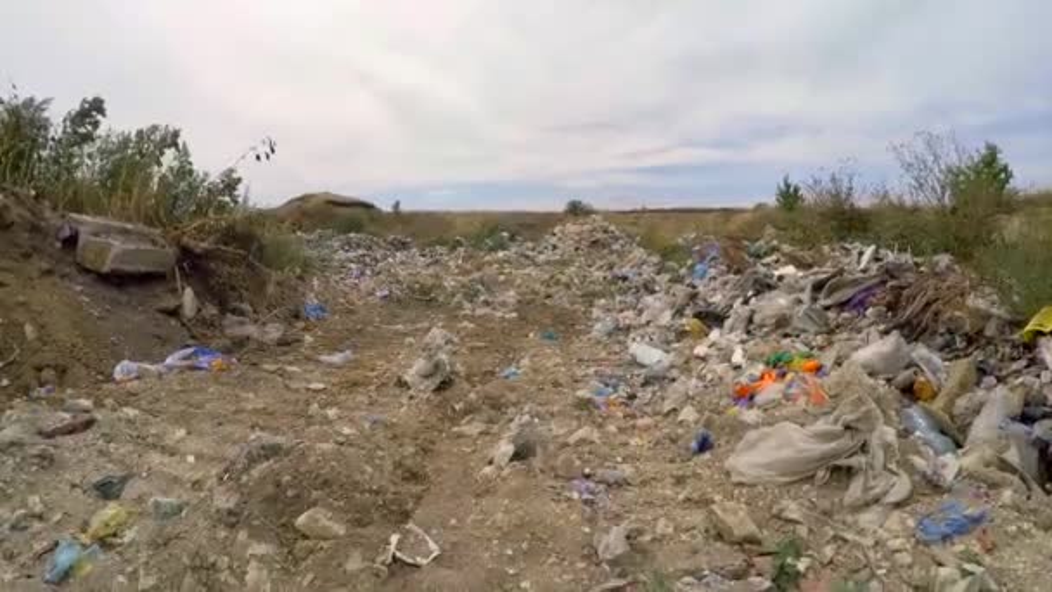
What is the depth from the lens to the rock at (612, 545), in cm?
273.2
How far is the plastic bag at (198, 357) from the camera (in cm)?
480.9
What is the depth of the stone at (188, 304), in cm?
535.4
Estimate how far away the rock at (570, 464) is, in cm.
336.9
